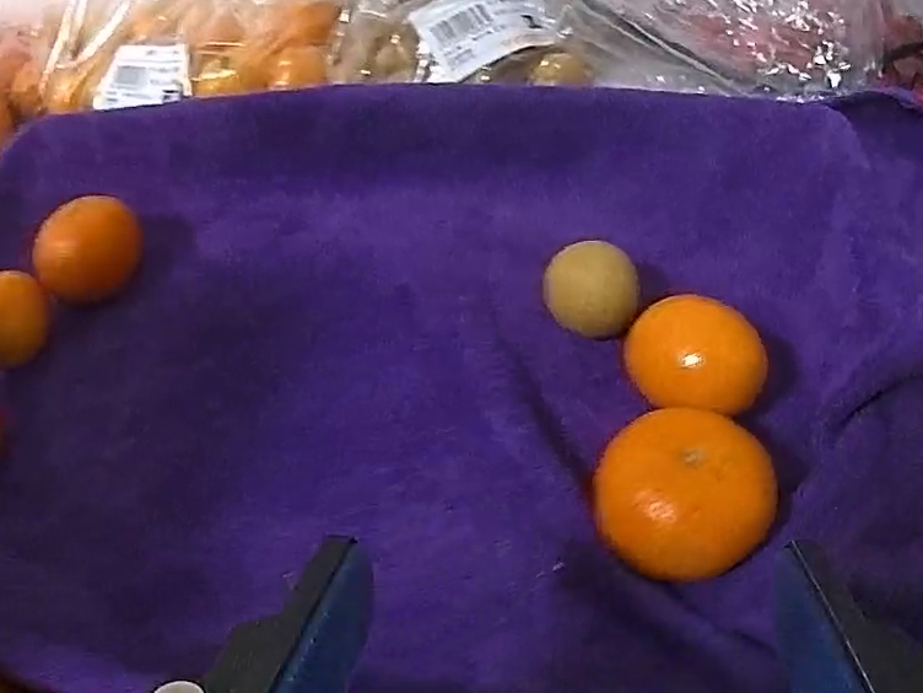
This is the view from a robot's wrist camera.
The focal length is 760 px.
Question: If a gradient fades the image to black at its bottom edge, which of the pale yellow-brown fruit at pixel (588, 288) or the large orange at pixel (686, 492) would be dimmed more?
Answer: the large orange

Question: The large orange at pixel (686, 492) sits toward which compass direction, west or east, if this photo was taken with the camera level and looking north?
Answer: east

